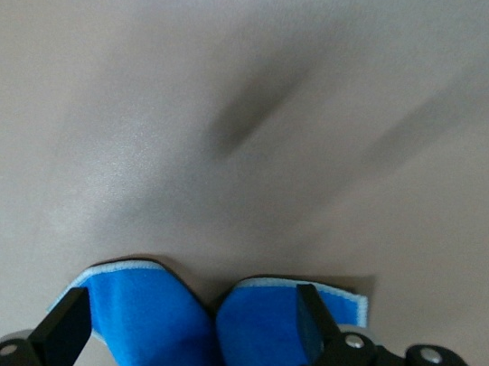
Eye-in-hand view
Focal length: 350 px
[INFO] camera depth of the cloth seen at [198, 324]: 24.1cm
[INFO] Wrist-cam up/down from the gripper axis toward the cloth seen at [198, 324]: Down
